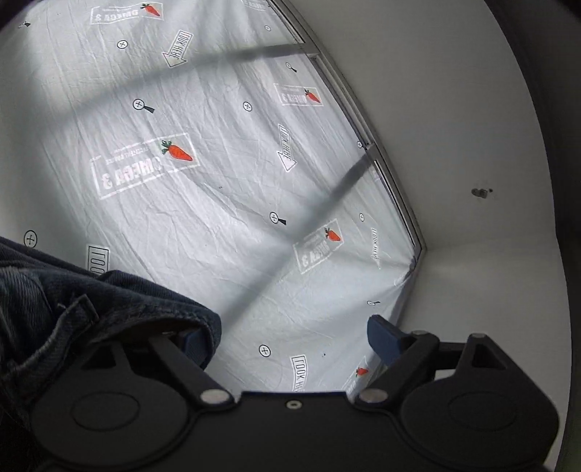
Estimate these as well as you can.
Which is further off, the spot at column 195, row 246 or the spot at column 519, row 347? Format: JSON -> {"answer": "spot at column 519, row 347"}
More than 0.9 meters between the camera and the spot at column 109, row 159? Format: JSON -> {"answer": false}
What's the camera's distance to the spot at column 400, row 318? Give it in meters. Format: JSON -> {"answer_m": 1.031}
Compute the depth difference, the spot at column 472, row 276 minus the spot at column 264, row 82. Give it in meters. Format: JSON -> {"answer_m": 0.259}
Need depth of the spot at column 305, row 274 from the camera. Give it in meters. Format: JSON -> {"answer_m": 0.668}
